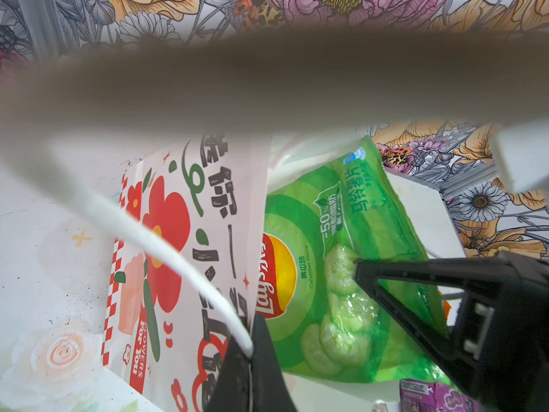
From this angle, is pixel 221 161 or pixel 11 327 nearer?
pixel 221 161

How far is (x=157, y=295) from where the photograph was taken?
0.498 feet

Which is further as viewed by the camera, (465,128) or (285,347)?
(465,128)

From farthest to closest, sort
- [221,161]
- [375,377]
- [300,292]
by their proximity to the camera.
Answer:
[300,292] > [375,377] > [221,161]

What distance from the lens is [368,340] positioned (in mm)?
186

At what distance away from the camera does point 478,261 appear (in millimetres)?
146

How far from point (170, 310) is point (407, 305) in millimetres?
157

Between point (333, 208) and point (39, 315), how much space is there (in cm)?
36.3

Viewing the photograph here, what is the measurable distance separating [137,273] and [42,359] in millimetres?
186

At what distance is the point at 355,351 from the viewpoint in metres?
0.186

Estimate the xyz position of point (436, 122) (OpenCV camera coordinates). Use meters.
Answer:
(0.428, -0.208, 0.658)

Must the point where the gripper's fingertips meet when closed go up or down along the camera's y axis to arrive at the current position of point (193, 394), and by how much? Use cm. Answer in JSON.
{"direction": "down", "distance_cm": 4.1}

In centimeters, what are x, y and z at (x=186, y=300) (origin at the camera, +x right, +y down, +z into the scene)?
(-4.9, 4.9, 12.5)

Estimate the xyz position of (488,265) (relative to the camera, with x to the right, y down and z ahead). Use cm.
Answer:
(11.6, 3.0, 14.0)

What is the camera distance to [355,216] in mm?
195

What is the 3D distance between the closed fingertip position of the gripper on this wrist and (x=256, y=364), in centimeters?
2.6

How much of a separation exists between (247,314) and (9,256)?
371mm

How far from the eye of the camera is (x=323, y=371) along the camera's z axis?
19.9 cm

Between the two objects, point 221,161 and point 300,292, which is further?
point 300,292

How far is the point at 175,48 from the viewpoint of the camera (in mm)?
442

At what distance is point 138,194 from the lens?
0.209m

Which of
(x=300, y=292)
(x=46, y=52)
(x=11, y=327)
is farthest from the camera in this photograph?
(x=46, y=52)

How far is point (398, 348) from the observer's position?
0.575ft

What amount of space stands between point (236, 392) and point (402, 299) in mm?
149

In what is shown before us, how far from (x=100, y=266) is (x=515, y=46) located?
2.615 ft

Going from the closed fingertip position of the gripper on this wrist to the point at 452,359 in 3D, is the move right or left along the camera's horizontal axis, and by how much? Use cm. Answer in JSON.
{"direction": "right", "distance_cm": 10.8}

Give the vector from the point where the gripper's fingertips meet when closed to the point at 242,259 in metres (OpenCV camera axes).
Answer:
(-0.003, -0.027, 0.004)
